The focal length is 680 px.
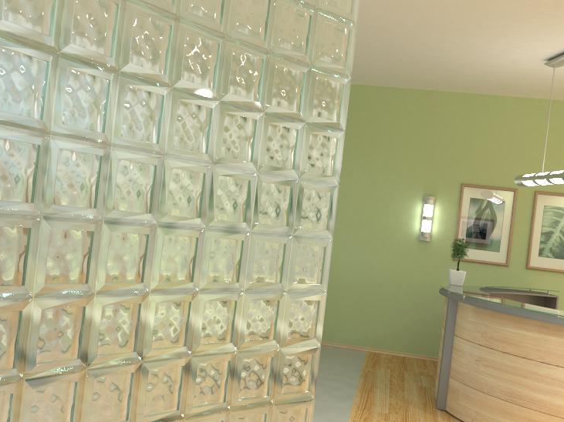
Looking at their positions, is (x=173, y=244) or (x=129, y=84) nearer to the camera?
(x=129, y=84)

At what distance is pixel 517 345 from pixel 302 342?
3712mm

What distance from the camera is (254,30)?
222 cm

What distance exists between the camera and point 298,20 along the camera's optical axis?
236 cm

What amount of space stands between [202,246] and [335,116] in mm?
739

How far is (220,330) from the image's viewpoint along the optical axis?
221 cm

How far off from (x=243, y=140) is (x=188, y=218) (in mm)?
331

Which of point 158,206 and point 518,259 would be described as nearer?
point 158,206

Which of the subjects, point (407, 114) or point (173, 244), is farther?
point (407, 114)

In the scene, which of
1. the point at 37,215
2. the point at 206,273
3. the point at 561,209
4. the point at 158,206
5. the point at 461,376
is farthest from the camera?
the point at 561,209

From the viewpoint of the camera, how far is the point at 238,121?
2.20m

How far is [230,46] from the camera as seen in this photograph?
2.14 m

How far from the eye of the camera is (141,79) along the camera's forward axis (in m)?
1.89

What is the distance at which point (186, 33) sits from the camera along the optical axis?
2.01 m

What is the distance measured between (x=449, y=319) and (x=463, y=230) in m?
2.63

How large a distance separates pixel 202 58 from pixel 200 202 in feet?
1.44

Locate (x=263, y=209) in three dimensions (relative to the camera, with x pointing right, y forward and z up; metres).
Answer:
(-0.06, 2.31, 0.01)

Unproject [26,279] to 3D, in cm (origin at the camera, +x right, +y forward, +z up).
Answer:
(-61, 164, -16)

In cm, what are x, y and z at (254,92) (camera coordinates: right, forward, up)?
(-9, 224, 39)

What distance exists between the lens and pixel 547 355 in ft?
17.8

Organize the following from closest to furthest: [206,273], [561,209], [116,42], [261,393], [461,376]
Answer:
[116,42] → [206,273] → [261,393] → [461,376] → [561,209]

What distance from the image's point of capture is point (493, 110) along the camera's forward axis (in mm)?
8808

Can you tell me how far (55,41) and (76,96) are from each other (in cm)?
14
